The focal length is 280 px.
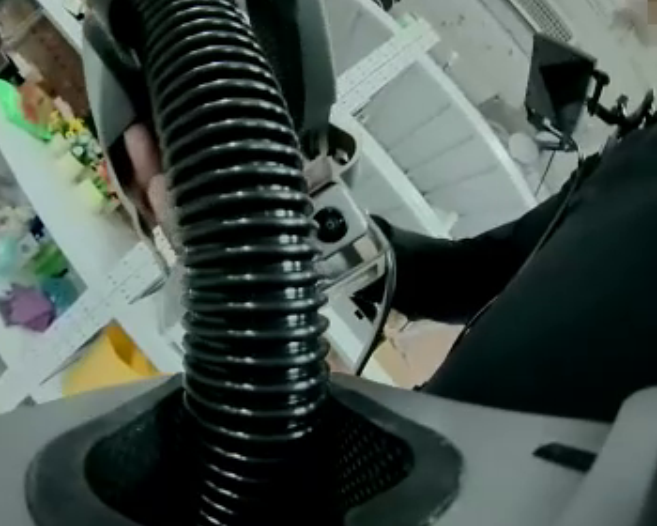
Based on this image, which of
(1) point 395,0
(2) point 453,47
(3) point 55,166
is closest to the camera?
(3) point 55,166

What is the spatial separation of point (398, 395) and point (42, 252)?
1356 millimetres

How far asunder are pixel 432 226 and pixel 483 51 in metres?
1.16

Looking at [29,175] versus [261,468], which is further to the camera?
[29,175]

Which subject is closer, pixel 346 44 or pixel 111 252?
pixel 111 252

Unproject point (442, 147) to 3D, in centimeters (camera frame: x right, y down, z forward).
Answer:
(51.1, -48.4, 120.0)

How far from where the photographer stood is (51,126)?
71.2cm

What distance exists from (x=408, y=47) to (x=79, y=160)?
1.28 metres

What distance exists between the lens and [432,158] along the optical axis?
1.30 meters

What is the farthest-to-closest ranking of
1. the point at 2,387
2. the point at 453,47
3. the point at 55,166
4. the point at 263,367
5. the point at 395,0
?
the point at 453,47
the point at 395,0
the point at 55,166
the point at 2,387
the point at 263,367

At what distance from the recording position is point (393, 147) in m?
1.46

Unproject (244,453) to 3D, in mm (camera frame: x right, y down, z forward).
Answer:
(-21, 57, 75)

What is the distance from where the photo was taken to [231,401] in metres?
0.07

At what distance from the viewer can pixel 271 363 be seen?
74 mm

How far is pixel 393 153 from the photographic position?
58.65 inches

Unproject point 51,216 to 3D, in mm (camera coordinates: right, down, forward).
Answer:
(-767, -119, 547)

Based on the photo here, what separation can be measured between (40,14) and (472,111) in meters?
2.59

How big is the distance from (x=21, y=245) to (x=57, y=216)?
24.7cm

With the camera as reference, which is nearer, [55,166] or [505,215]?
[55,166]

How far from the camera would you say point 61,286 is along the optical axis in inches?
32.23

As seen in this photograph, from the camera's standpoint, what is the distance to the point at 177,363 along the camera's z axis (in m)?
0.70

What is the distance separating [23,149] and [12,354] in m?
0.70

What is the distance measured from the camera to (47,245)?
2.571ft
